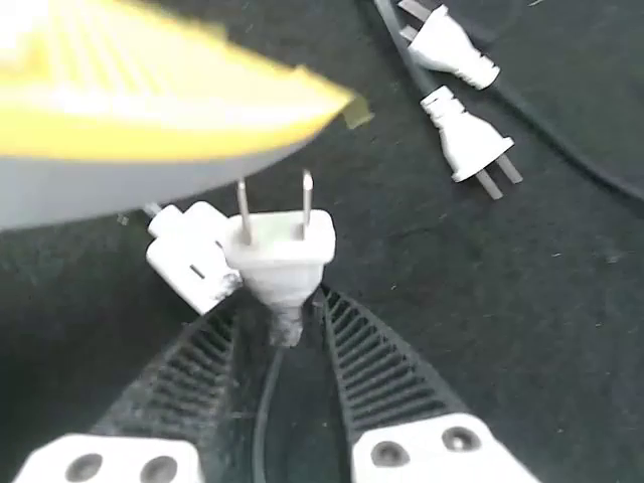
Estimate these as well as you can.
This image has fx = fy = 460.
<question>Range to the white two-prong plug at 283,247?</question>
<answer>10.9 cm.</answer>
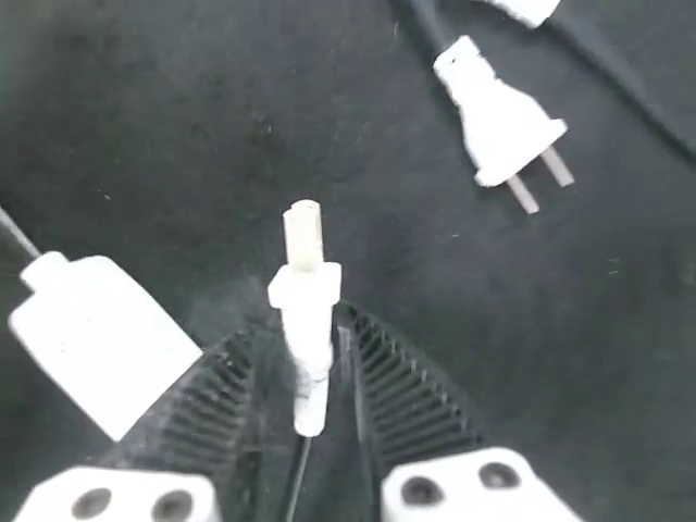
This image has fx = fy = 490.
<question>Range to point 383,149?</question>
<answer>14.6 cm.</answer>
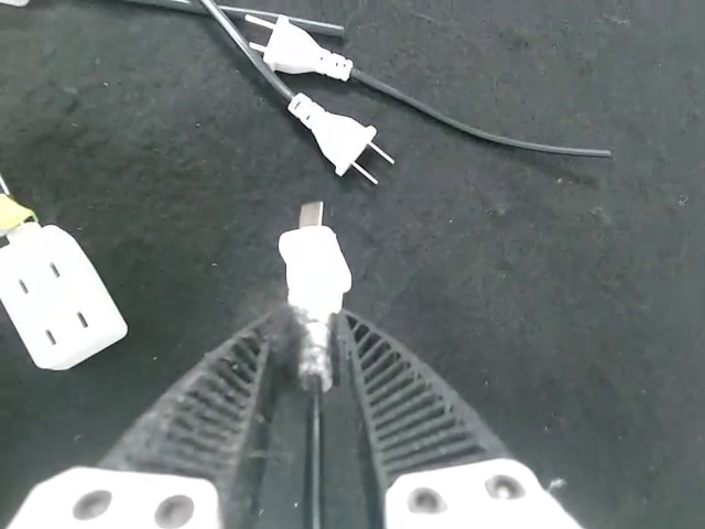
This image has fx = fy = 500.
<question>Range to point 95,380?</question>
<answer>19.3 cm.</answer>
